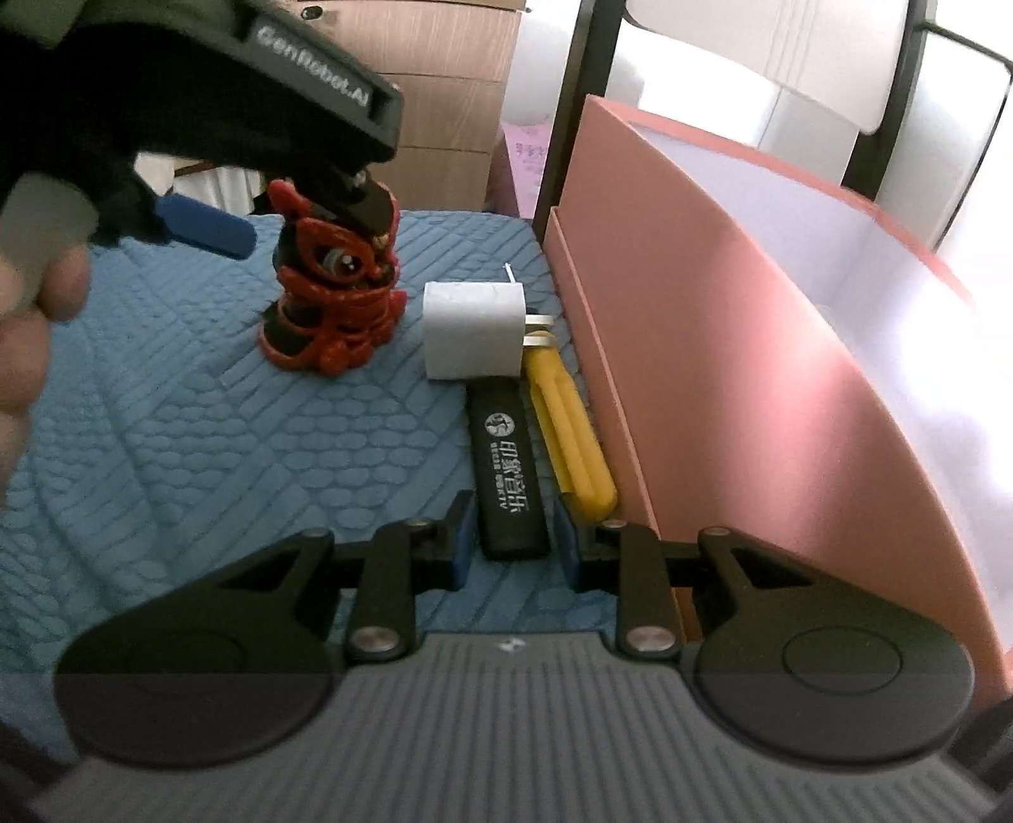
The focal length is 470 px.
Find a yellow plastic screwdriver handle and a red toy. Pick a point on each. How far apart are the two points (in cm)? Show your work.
Yellow plastic screwdriver handle: at (582, 473), depth ≈ 18.0 cm
Red toy: at (339, 307), depth ≈ 19.2 cm
Gap in the image plane ≈ 12.3 cm
Depth gap = 19.2 − 18.0 = 1.2 cm
Straight-line distance = √(gap in the image plane² + depth gap²) = √(12.3² + 1.2²) = 12.4 cm
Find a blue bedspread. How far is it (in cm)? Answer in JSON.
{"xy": [174, 455], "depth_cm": 16.8}
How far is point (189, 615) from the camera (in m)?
0.05
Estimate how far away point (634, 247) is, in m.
0.19
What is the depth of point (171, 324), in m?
0.22
